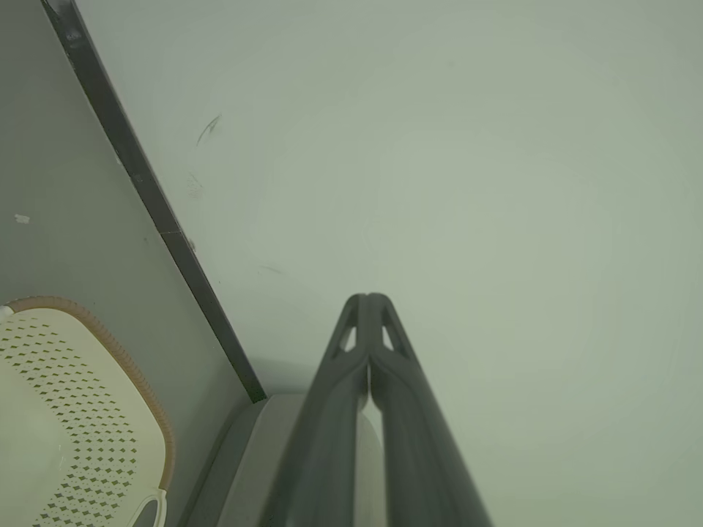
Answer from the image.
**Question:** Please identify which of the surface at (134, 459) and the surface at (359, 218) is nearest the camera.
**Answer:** surface at (134, 459)

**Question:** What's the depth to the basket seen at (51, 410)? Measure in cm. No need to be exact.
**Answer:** 45

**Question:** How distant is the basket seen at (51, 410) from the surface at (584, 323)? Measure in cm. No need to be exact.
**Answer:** 75

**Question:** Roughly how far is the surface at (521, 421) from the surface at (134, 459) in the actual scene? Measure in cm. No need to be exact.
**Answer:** 65

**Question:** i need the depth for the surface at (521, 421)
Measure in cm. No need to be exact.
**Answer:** 69

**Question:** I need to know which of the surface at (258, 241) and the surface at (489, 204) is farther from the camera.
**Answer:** surface at (258, 241)

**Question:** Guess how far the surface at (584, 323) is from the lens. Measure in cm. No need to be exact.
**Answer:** 55

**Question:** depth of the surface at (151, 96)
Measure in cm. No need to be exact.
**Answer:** 52

